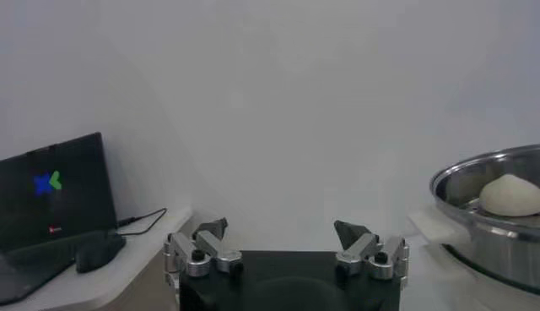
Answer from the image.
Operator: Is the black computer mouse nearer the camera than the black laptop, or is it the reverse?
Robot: The black computer mouse.
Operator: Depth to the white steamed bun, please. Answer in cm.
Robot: 40.9 centimeters.
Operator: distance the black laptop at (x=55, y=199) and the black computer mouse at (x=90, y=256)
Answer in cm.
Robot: 34.6 centimeters.
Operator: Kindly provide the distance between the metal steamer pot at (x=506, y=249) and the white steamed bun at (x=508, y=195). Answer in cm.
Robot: 16.3 centimeters.
